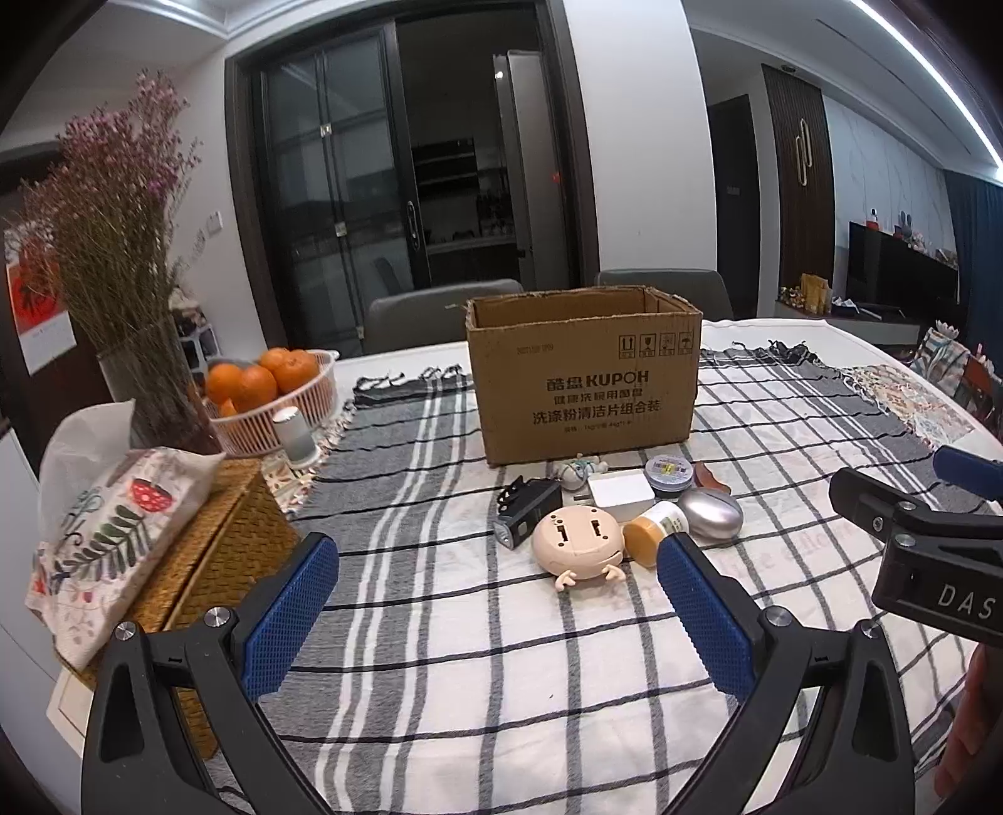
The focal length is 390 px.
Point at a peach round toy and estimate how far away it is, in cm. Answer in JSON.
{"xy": [580, 542], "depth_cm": 26.5}
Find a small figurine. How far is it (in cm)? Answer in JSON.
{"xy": [580, 471], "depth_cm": 35.8}
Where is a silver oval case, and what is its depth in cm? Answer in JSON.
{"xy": [711, 515], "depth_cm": 27.7}
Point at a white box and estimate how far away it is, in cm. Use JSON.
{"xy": [619, 496], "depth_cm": 31.8}
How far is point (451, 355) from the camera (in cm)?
74.1
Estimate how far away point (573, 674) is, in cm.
20.8
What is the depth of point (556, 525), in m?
0.286
